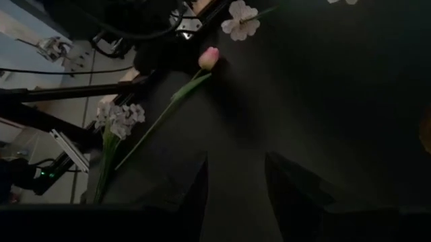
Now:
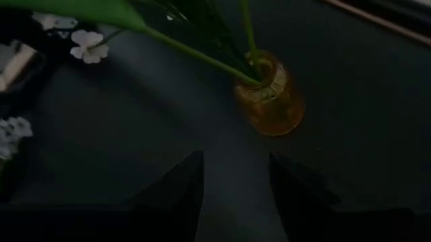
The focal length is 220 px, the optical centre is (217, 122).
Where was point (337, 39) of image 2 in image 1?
out of view
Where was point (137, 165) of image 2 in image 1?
[243, 171]
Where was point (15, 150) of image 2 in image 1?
[129, 133]
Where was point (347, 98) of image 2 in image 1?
out of view
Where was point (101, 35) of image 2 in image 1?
[256, 10]
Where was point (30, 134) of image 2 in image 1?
[143, 119]
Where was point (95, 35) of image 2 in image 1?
[251, 9]
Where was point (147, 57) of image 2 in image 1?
[268, 58]
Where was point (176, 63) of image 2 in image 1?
[304, 65]
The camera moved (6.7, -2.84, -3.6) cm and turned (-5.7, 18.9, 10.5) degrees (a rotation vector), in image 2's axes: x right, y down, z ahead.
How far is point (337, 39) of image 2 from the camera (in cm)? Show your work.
Same point in image 1: out of view, so can't triangulate
Depth ~ 26.8 cm
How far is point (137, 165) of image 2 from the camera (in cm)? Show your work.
Same point in image 1: (243, 171)
Lens distortion: small
Without the rotation = (243, 171) rotated by (5.7, -18.9, -10.5) degrees = (177, 150)
Parallax in x = 177 - 137 = 40 px
Pixels from centre = 177 - 217 = -40 px
Depth = (focal length * move right - pixels from centre * move ahead) / parallax = (220 * 6.7 - (-40) * (-3.6)) / 40 = (1474 - 144) / 40 = 1330 / 40 = 33.2 cm
